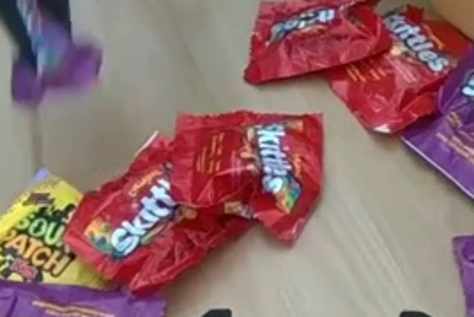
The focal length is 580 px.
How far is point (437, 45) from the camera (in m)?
0.296
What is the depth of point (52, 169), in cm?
29.6
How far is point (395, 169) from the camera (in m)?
0.266
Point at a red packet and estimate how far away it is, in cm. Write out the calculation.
Location: (319, 32)
Edges: (252, 44), (381, 23)
Size in the image = sqrt((381 - 252)^2 + (44 - 23)^2) = 131 px
Real size: about 7.3 cm
Distance from the camera = focal length * real size / size in the image = 580 * 7.3 / 131 = 32.3 cm
